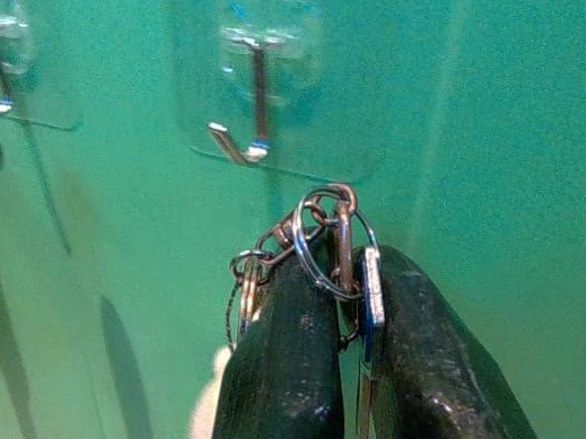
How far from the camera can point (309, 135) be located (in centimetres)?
10.6

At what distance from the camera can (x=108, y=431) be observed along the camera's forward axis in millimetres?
220

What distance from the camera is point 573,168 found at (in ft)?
0.281

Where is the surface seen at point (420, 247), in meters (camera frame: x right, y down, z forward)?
(0.029, 0.006, 0.104)

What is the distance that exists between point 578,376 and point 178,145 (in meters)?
0.115

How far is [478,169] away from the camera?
0.304 ft

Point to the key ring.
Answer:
(326, 252)

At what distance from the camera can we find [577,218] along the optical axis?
8.9 centimetres

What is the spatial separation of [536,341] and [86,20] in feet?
0.466

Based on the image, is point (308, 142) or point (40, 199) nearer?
point (308, 142)

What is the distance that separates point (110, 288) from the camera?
171 mm

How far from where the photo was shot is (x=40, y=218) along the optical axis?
17.4 cm

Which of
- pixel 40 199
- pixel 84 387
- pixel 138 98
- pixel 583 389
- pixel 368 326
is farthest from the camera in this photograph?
pixel 84 387

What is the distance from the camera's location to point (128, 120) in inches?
5.27

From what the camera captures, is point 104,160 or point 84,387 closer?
point 104,160

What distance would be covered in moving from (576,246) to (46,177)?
0.531ft

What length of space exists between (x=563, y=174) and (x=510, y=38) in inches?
1.09

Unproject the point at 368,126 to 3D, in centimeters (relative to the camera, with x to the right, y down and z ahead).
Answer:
(1.7, -2.0, 9.9)
